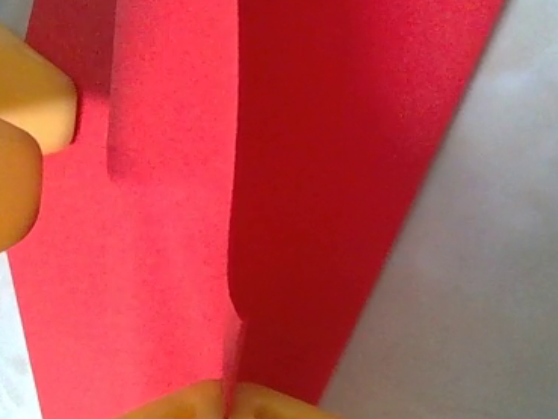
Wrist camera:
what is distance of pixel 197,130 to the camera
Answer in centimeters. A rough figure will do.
approximately 10 centimeters
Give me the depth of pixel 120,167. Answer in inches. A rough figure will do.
approximately 5 inches
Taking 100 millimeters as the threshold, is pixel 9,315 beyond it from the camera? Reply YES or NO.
YES
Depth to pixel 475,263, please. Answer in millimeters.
approximately 82 millimeters
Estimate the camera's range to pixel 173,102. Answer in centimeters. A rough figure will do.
approximately 11 centimeters
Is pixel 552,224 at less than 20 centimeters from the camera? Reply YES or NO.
YES
